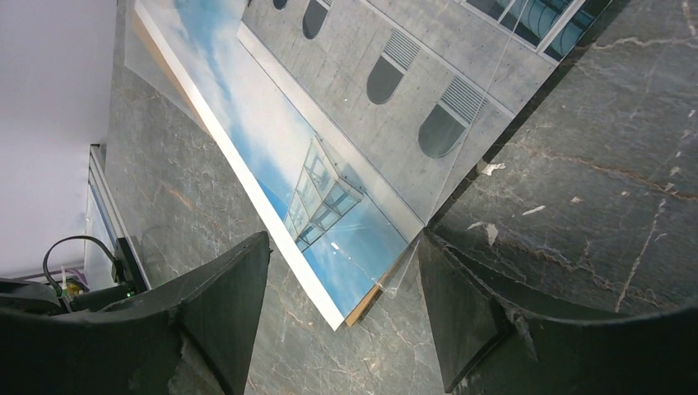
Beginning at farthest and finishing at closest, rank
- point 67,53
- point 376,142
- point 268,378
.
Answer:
point 67,53
point 268,378
point 376,142

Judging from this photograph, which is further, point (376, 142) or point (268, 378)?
point (268, 378)

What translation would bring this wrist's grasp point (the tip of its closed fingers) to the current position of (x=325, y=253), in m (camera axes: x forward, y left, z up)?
(0.043, 0.010, -0.013)

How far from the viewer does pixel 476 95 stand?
0.127 m

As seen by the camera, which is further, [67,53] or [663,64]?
[67,53]

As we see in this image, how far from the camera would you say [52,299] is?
0.383m

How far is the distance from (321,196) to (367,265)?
0.045 m

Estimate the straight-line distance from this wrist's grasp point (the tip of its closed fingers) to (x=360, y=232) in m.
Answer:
0.024

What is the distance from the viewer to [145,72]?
38.0 centimetres

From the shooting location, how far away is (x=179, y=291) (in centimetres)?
8.3

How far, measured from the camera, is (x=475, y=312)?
0.273ft

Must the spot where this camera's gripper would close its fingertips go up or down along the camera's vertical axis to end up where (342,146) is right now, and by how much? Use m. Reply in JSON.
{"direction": "up", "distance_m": 0.043}

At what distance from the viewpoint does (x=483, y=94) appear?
0.125m

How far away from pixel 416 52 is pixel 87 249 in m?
0.762

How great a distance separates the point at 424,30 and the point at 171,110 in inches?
11.10

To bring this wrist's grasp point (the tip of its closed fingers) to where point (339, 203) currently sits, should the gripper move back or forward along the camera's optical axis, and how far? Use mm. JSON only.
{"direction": "forward", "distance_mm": 32}

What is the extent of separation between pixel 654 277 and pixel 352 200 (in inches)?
4.51

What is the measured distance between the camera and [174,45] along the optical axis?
30.9 cm

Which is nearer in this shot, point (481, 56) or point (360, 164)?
point (481, 56)

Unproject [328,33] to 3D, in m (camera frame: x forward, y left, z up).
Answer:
(0.175, 0.009, 0.082)

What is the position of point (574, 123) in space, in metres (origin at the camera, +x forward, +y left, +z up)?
(0.111, -0.071, 0.024)

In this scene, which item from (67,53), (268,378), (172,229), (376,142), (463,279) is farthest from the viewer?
(67,53)

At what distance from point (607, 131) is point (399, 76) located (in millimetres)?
77

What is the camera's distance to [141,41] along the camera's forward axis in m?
0.380

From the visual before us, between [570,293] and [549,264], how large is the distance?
0.011 meters

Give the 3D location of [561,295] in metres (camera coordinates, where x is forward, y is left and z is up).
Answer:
(0.118, -0.072, -0.032)

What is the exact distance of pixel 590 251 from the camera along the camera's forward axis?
0.364 feet
